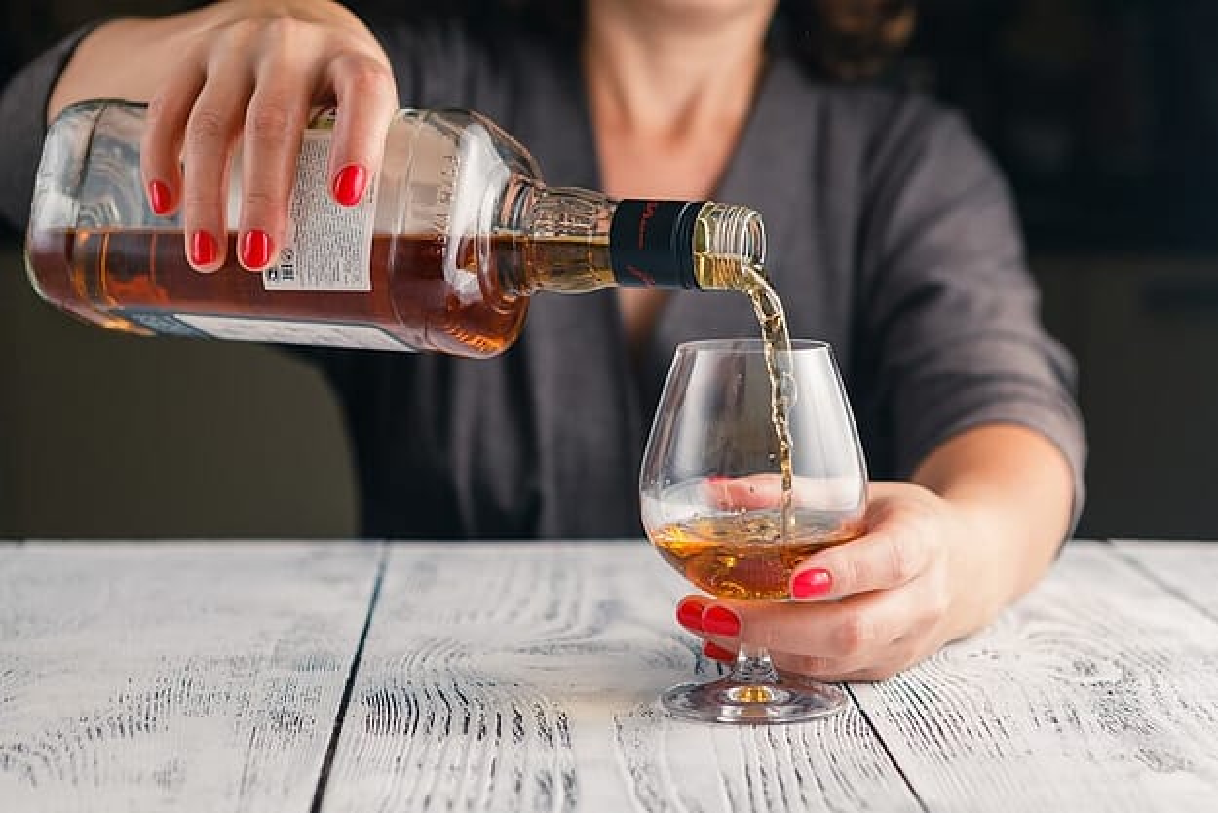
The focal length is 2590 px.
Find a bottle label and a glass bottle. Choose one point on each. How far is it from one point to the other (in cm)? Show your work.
Bottle label: pixel (266, 330), depth ≈ 97.0 cm
Glass bottle: pixel (365, 252), depth ≈ 92.7 cm
Difference across the image ≈ 4.9 cm
Depth difference = 97.0 − 92.7 = 4.3 cm
Straight-line distance = √(difference across the image² + depth difference²) = √(4.9² + 4.3²) = 6.5 cm
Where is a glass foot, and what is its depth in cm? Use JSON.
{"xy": [753, 700], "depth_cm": 93.3}
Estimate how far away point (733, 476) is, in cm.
91.7
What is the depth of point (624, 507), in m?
1.449
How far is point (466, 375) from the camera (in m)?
1.444
